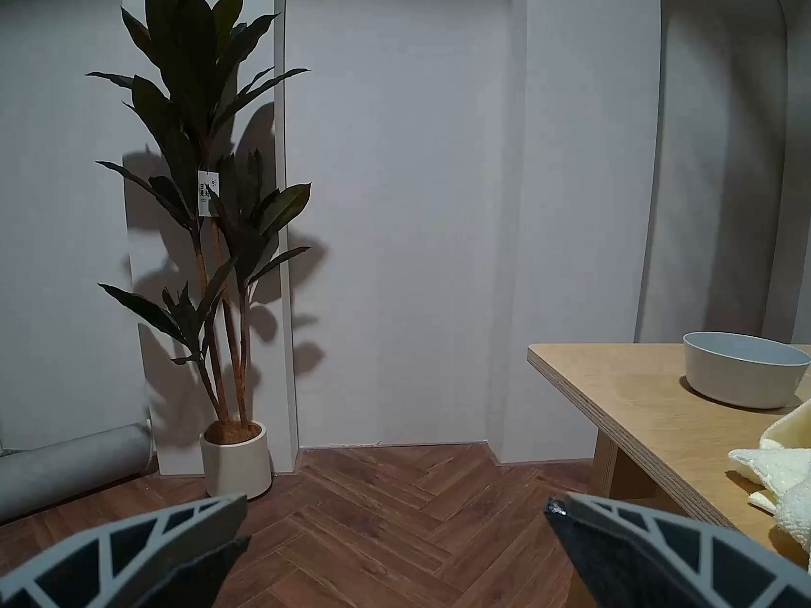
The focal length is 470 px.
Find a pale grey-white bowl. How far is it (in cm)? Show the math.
Position in the image: (735, 369)
Edge pixels: (685, 358), (799, 382)
Size in pixels = √((799 − 685)² + (382 − 358)²) = 116 px
Real size ≈ 10.1 cm
Distance from the camera = focal length × real size ÷ size in pixels = 470 × 10.1 ÷ 116 = 40.9 cm
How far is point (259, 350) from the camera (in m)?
1.606
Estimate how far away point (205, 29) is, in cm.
104.8
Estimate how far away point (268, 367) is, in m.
1.629
